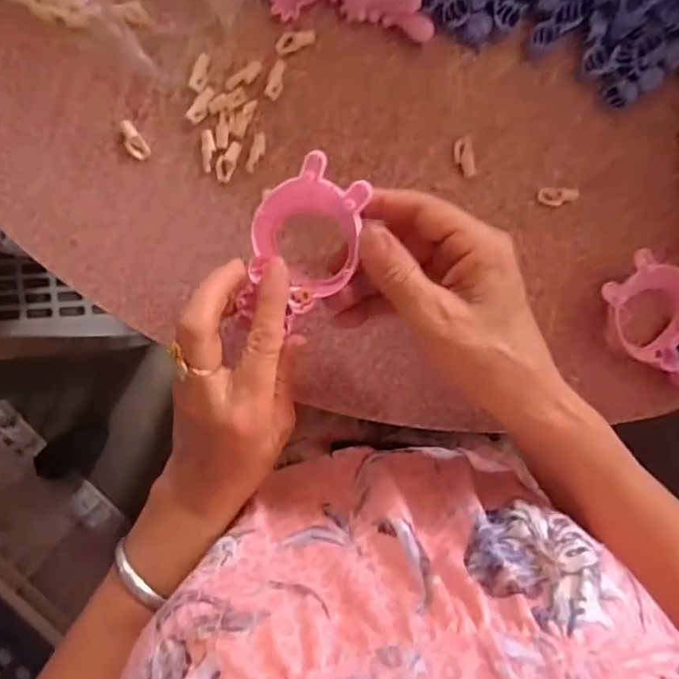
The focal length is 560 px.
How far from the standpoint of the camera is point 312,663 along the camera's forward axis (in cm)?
21.9

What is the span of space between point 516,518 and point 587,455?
4.7 centimetres

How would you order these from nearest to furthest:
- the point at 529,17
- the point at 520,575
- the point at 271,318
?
the point at 520,575 < the point at 271,318 < the point at 529,17

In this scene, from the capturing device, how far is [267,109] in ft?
1.175

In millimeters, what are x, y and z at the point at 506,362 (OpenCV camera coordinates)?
(75, 11, 262)

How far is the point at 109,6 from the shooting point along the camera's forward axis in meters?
0.332

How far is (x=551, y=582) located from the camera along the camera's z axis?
0.242m

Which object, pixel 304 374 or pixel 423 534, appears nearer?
pixel 423 534

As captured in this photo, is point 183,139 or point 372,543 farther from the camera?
point 183,139

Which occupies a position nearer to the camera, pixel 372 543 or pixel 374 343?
pixel 372 543

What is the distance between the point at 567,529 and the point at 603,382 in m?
0.155

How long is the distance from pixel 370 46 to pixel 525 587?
1.067 feet

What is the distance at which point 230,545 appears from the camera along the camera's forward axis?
30.9 cm

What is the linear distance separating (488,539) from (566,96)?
0.958ft

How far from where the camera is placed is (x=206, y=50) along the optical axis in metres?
0.354

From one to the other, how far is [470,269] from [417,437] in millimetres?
169

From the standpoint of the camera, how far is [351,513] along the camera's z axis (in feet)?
1.040

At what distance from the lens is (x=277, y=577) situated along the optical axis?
28.3 centimetres

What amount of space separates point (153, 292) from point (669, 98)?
0.366 m

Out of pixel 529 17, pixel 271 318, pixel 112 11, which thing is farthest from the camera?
pixel 529 17

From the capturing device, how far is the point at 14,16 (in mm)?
329

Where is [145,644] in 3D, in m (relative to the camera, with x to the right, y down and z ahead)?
(-0.093, 0.146, 0.254)

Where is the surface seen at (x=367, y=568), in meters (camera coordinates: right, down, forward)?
(0.013, 0.114, 0.277)
